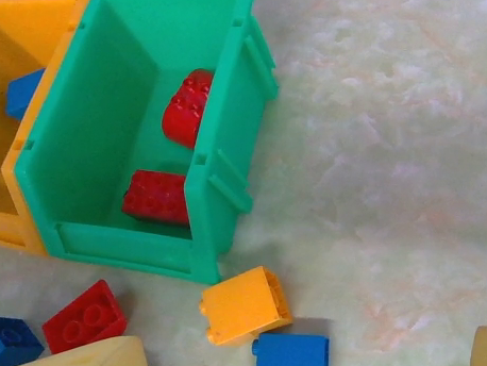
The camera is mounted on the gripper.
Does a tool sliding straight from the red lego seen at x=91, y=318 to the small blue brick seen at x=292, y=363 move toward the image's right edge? Yes.
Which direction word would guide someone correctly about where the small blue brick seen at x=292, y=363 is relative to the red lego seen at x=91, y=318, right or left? Right.
